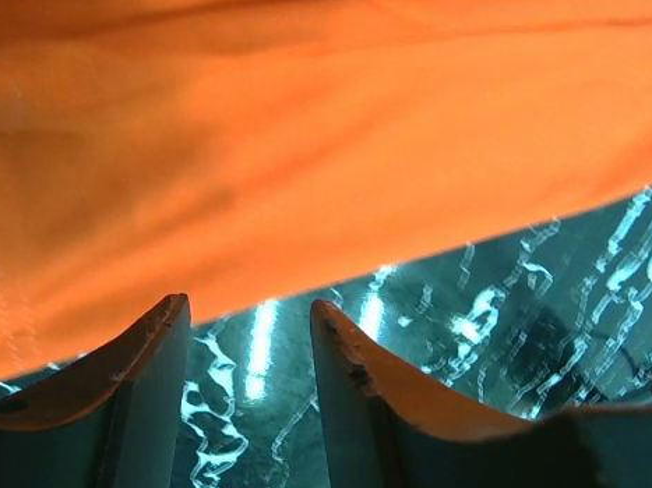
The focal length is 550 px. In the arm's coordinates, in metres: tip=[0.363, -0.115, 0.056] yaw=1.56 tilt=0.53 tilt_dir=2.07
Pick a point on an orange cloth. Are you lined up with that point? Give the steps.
Orange cloth: pixel (236, 102)
Going straight down, the gripper lands at: (199, 240)
Error right in the picture ≈ 0.012 m
Error up in the picture ≈ 0.046 m
Picture right, in the arm's axes = (cos(yaw), sin(yaw)) = (cos(1.56), sin(1.56)) = (0.011, 1.000)
Picture up, in the arm's axes = (-sin(yaw), cos(yaw)) = (-1.000, 0.011)
Move = error right × picture right + error up × picture up = 0.012 × (0.011, 1.000) + 0.046 × (-1.000, 0.011) = (-0.046, 0.013) m
Goal = tip + move = (0.363, -0.115) + (-0.046, 0.013) = (0.317, -0.102) m
Distance to move = √((-0.046)² + 0.013²) = 0.048 m
Lined up (within 0.02 m)? 0.048 ≥ 0.02, so no
